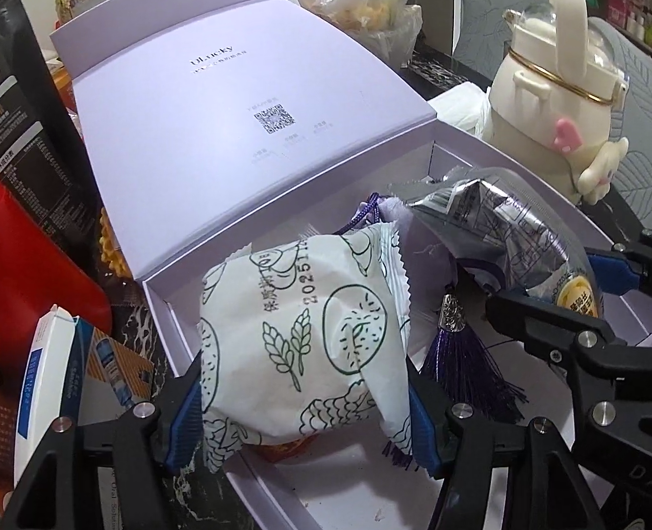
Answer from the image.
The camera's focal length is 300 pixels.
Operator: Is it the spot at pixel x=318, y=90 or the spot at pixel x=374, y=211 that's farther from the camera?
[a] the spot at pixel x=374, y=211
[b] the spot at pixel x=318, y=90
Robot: b
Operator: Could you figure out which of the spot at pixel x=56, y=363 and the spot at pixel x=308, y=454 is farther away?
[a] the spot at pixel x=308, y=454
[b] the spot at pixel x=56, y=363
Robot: a
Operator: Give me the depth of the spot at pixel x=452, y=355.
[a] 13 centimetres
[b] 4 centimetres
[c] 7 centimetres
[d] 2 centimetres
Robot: a
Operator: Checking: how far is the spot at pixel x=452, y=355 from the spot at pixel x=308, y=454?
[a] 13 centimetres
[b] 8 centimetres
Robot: b
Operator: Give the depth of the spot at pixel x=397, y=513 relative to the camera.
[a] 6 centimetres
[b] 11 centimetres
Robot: b
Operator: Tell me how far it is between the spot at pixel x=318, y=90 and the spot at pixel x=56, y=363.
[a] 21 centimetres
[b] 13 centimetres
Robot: a
